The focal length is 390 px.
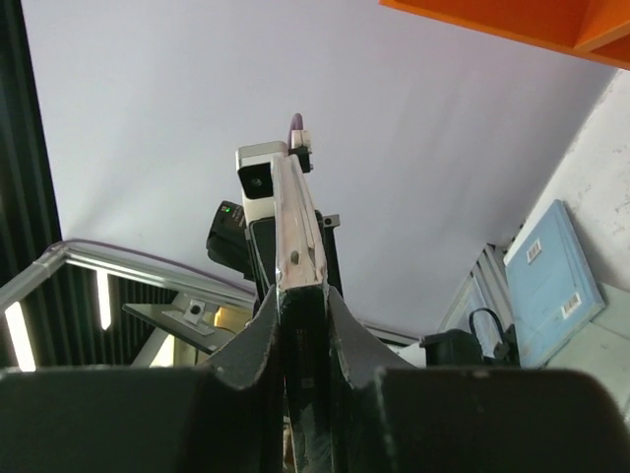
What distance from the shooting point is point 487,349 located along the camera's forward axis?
0.661 m

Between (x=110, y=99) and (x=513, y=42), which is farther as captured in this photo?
(x=110, y=99)

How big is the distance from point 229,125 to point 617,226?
60.6 cm

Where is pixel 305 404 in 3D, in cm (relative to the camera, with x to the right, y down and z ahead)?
(-0.2, 4.8, 11.0)

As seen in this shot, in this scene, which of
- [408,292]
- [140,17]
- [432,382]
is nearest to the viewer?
[432,382]

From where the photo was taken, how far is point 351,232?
0.800 metres

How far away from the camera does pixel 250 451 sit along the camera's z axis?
0.060 metres

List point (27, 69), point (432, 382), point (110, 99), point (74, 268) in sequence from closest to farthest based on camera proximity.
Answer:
point (432, 382), point (110, 99), point (27, 69), point (74, 268)

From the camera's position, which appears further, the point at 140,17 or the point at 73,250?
the point at 73,250

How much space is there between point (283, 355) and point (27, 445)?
61 millimetres

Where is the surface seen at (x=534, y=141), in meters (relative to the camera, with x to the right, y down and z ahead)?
(0.378, -0.164, 0.652)

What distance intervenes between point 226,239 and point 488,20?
298 millimetres

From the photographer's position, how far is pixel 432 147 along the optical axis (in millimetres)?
682

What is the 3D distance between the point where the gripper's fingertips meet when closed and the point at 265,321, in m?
0.046

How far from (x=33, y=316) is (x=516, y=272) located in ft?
10.042

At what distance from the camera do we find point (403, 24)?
58.3 cm

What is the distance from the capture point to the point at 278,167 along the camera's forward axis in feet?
0.529

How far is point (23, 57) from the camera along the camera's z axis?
6.762 ft

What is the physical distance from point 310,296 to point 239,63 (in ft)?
2.079

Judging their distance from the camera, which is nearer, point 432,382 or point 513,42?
point 432,382

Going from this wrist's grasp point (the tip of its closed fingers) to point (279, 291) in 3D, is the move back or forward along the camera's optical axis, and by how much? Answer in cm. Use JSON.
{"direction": "back", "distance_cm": 4.4}

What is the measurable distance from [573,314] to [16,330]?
2.971m

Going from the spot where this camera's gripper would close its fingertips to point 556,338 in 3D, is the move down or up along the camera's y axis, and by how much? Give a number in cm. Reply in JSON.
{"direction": "down", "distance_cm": 10.0}

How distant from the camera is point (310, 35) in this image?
23.93 inches

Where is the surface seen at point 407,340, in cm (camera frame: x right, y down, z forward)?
(22.5, 24.6, 92.0)

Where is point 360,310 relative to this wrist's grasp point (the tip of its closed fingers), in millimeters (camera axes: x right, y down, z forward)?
(115, 153, 765)

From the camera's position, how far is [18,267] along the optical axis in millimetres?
2354
